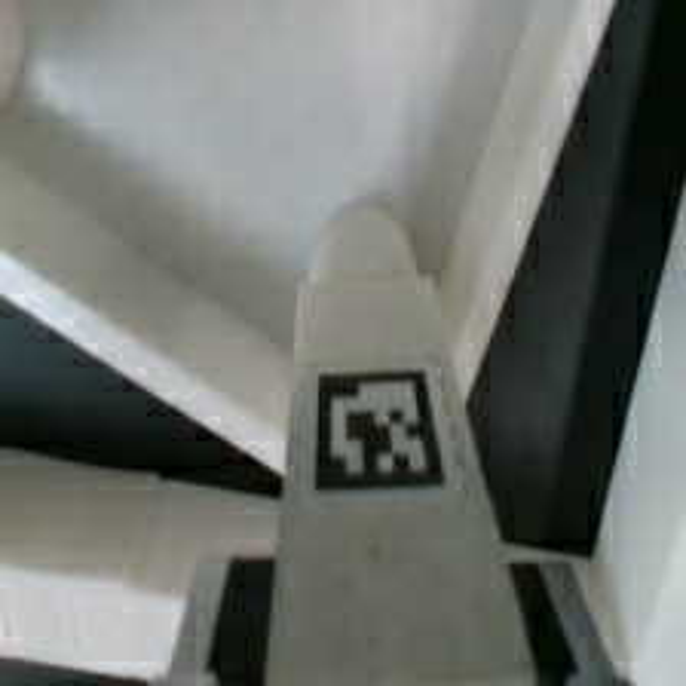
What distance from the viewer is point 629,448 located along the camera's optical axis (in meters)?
0.156

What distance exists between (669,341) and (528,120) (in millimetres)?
64

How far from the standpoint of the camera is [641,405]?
151 mm

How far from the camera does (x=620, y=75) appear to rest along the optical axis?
0.130m

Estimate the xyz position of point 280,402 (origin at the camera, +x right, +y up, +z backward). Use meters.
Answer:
(-0.020, -0.011, -0.140)

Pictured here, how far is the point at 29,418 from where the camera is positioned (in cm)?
16.0

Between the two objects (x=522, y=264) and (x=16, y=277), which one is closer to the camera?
(x=16, y=277)

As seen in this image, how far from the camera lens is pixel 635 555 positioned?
0.491 feet

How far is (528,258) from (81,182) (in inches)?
5.10

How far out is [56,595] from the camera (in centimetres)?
13.9

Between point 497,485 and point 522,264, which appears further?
point 497,485

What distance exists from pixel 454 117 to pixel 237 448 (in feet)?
0.298

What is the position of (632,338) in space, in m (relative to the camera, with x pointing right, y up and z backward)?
(0.088, 0.000, -0.150)

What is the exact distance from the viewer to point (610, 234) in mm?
142

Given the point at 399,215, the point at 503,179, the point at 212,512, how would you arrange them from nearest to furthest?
the point at 503,179 < the point at 399,215 < the point at 212,512

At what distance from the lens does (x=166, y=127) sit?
134mm

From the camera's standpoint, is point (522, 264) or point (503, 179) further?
point (522, 264)

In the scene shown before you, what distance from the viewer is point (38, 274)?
0.123m

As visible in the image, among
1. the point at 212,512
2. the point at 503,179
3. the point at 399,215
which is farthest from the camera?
the point at 212,512

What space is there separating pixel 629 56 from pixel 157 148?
0.129 m

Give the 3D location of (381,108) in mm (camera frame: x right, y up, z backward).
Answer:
(9, 35, -132)

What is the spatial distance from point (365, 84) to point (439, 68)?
0.020 meters

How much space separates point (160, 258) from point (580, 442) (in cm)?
13.7
